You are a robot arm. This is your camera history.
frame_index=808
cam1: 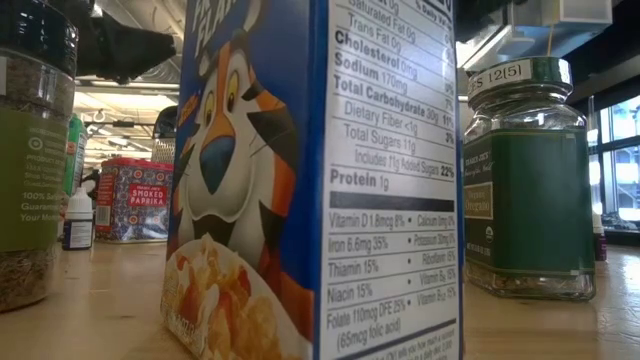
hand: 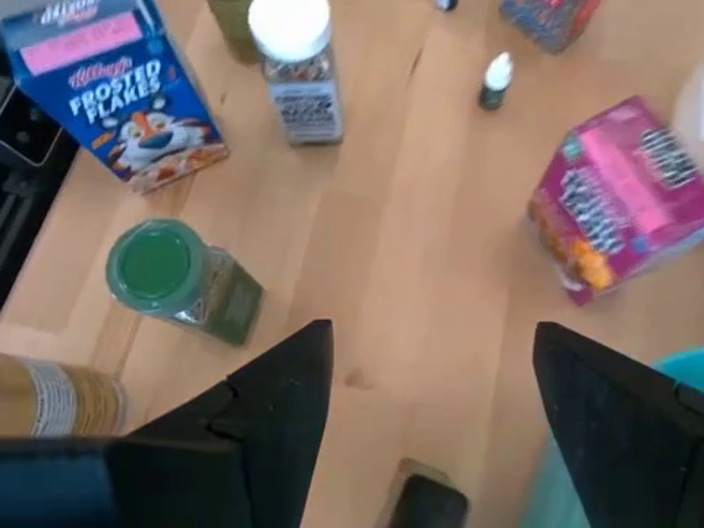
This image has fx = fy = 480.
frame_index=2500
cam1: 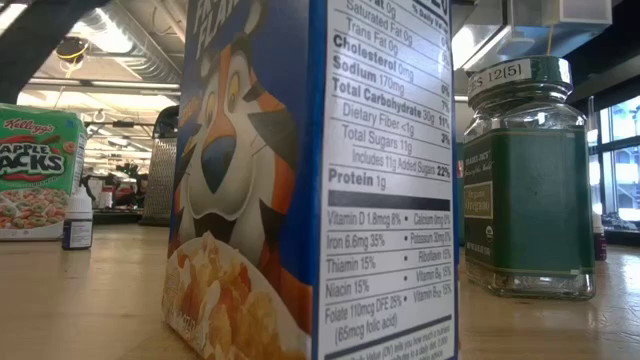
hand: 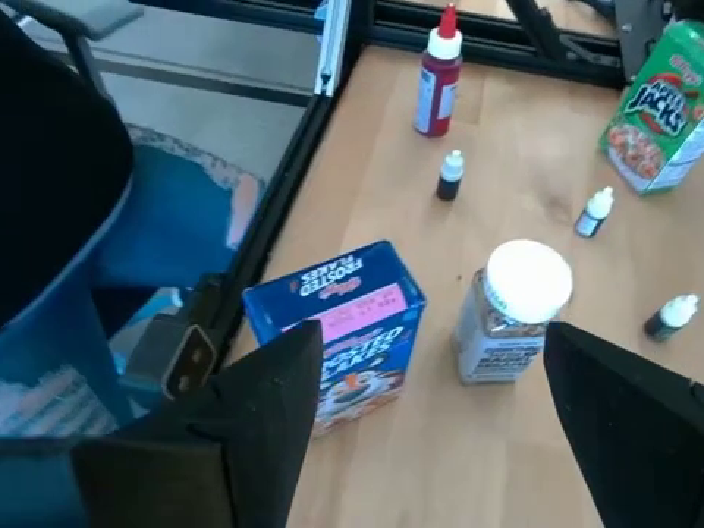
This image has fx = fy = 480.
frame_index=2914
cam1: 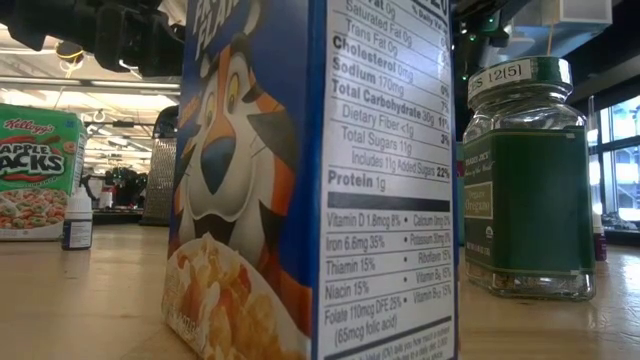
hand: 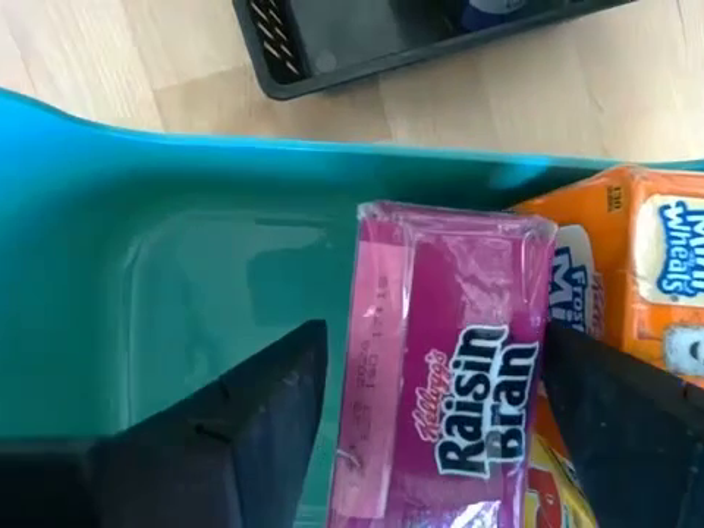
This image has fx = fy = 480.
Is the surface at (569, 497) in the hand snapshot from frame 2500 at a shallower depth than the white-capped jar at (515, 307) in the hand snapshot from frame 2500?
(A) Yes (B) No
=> (B) No
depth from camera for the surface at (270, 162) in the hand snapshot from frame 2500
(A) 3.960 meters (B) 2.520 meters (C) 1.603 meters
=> (C) 1.603 meters
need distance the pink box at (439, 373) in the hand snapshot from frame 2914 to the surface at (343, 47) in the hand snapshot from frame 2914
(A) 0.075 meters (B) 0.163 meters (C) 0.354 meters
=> (B) 0.163 meters
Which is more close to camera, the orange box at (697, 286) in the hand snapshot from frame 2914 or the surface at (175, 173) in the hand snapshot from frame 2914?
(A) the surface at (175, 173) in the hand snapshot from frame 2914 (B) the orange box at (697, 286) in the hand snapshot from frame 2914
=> (B) the orange box at (697, 286) in the hand snapshot from frame 2914
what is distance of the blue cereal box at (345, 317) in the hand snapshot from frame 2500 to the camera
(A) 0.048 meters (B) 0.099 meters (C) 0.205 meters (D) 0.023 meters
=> (C) 0.205 meters
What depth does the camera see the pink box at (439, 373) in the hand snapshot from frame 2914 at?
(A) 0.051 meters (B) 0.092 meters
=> (B) 0.092 meters
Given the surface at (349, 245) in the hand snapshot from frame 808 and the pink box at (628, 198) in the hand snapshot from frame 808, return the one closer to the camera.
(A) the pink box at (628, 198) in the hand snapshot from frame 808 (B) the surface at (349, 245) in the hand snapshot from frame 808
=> (A) the pink box at (628, 198) in the hand snapshot from frame 808
